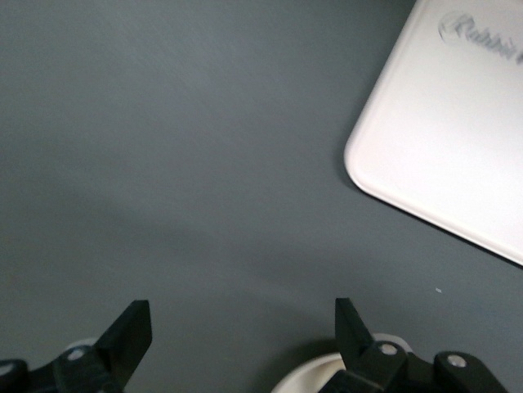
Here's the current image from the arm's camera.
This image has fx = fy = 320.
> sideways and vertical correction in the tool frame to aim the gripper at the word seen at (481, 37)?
20.9 cm right, 19.9 cm up
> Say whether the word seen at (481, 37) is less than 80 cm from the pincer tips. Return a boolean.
true
